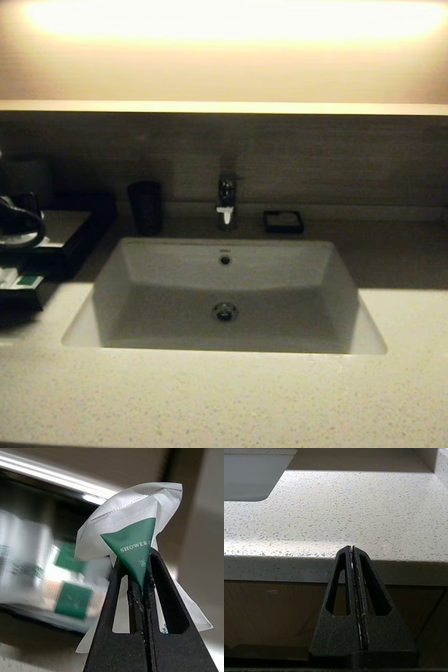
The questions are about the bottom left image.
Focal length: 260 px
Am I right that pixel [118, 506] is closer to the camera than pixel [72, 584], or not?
yes

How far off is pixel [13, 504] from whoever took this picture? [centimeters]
Depth: 23 cm.

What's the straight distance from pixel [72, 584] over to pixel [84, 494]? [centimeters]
I'd say 8 cm.

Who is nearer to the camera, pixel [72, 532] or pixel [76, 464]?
Pixel [76, 464] is the nearer one.

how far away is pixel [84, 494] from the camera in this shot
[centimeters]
Pixel [84, 494] sits about 20 cm away.

